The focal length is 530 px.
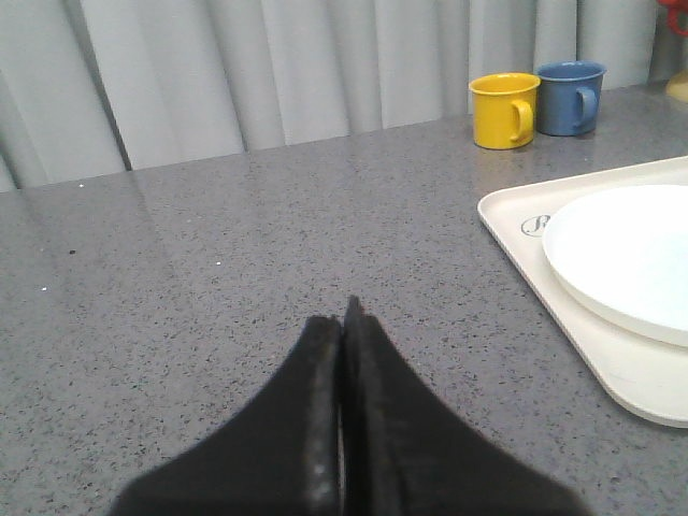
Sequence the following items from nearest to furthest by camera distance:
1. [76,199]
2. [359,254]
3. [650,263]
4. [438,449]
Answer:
[438,449] < [650,263] < [359,254] < [76,199]

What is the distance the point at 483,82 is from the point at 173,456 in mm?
520

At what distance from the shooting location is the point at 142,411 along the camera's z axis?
0.330m

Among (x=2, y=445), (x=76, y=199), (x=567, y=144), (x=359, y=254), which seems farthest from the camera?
(x=76, y=199)

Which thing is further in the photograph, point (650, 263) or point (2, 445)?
point (650, 263)

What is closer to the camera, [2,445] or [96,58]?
[2,445]

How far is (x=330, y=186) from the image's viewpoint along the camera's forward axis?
0.586 m

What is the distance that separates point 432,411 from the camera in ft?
0.262

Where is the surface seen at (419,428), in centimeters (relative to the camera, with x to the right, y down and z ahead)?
(1.0, 2.7, 7.4)

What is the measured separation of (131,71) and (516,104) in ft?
1.490

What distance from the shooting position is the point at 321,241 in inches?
18.98

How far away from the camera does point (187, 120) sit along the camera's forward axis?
68.5cm

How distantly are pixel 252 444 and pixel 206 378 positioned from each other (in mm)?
296

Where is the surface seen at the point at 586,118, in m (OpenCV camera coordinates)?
(0.270, -0.129, 0.593)

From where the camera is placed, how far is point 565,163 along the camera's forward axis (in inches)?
21.90

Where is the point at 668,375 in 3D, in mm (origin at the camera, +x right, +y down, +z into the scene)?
(180, 79, 297)

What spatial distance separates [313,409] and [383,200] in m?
0.464

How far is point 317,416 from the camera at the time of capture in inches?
3.03

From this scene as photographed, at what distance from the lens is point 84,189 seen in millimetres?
676

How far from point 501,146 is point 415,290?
0.933ft

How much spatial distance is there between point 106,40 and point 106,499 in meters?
0.528

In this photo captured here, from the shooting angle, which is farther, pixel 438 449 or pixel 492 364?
pixel 492 364

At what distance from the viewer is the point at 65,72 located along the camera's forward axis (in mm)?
643
